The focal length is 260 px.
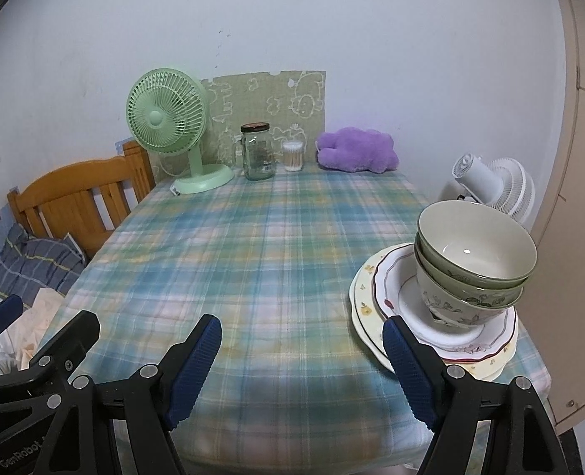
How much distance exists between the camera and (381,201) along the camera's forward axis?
1.724ft

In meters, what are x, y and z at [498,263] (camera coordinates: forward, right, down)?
(0.205, 0.215, 0.024)

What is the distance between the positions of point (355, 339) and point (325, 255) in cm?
15.3

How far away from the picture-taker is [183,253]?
400 mm

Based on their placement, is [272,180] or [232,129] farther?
[232,129]

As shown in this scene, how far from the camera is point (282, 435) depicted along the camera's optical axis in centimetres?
17.4

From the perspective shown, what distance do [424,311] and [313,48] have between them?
2.254ft

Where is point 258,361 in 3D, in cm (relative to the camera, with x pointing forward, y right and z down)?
(24.1, -3.6, 12.7)

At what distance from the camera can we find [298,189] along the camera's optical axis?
0.589 metres

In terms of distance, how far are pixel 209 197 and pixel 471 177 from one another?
700mm

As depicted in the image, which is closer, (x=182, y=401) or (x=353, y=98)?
(x=182, y=401)

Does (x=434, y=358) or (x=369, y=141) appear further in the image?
(x=369, y=141)

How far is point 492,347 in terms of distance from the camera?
0.566 feet

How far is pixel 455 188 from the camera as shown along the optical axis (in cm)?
80.2

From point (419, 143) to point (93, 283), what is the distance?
36.20 inches

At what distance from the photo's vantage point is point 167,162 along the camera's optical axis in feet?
2.417

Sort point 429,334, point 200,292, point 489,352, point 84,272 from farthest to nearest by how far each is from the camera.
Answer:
point 84,272 > point 200,292 > point 429,334 > point 489,352

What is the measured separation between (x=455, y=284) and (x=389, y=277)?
10.7 cm

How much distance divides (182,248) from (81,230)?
815 millimetres

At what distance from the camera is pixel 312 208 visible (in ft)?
1.655

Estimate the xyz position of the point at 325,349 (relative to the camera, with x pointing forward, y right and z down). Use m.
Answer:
(0.250, 0.034, 0.117)

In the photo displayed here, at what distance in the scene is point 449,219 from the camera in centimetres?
23.7

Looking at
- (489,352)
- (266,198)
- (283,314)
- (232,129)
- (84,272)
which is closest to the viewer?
(489,352)
